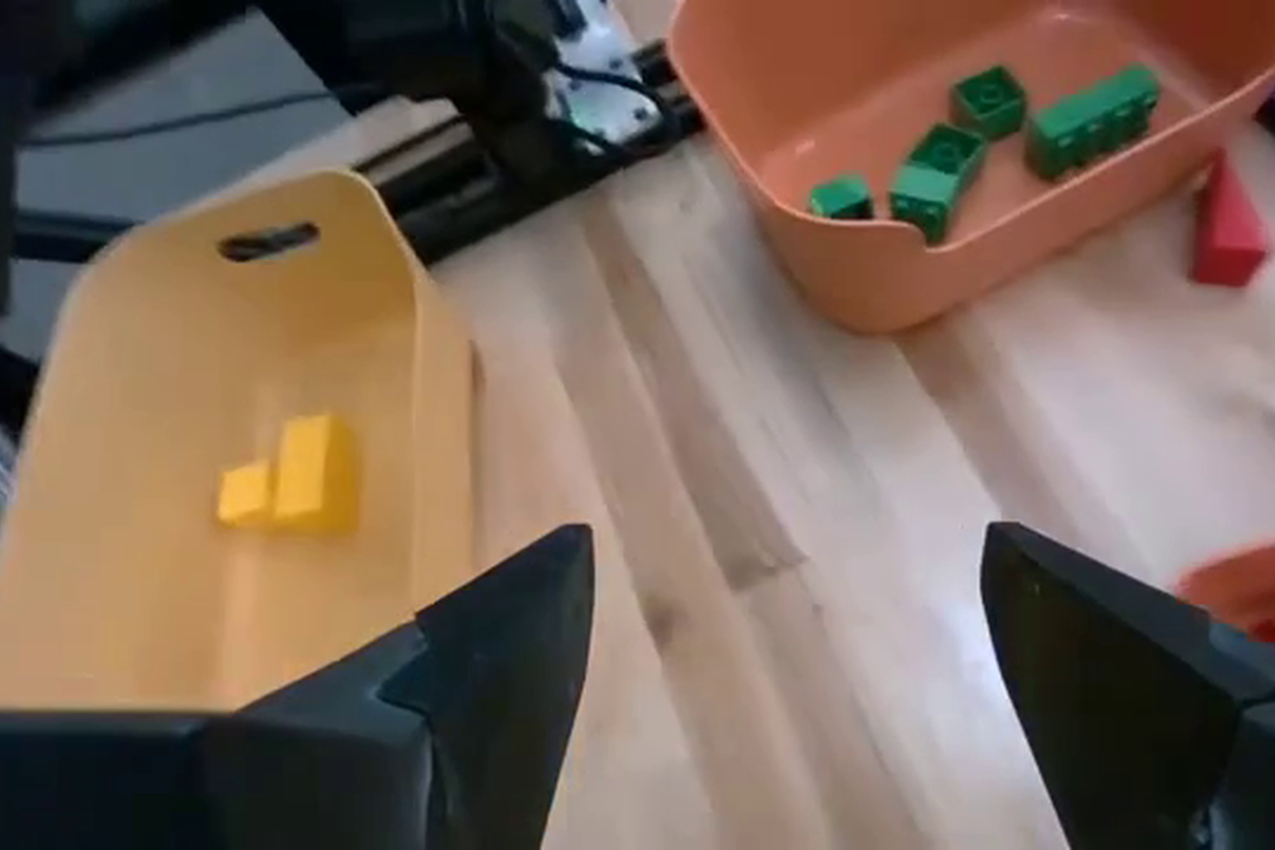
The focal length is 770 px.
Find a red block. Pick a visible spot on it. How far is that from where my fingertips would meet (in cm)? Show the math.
Where the fingertips would meet: pixel (782, 560), depth ≈ 10.9 cm
Red block: pixel (1231, 249), depth ≈ 35.0 cm
Forward = object depth - fingertip depth = 35.0 - 10.9 = 24.1 cm
Right of the fingertips ≈ 23.1 cm
Down from the fingertips ≈ -10.2 cm
Distance = sqrt(forward^2 + right^2 + down^2) = sqrt(24.1^2 + 23.1^2 + (-10.2)^2) = 34.9 cm
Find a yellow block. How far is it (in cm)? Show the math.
Pixel: (317, 447)
Opposite edges: (316, 416), (316, 530)
Span in pixels = 530 - 416 = 114 px
True span ≈ 6.5 cm
Depth = focal length * true span / span in pixels = 770 * 6.5 / 114 = 43.9 cm
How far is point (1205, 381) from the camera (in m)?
0.356
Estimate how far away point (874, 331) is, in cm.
40.0
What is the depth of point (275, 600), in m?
0.436
